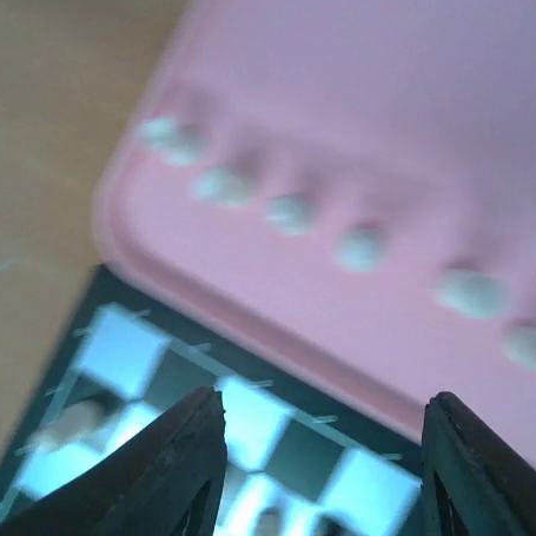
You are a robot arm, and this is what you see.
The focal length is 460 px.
Left or right of the claw is the pink tray located at 504,117?
For the pink tray located at 504,117, it's right.
How far forward along the approach axis does the pink tray located at 504,117 sit relative to the gripper's fingertips? Roughly is fine.
Still 14 cm.
How far above or below the gripper's pointing line does the pink tray located at 504,117 sit in the in-hand camera? Roughly is fine.
4 cm up in the tool frame.
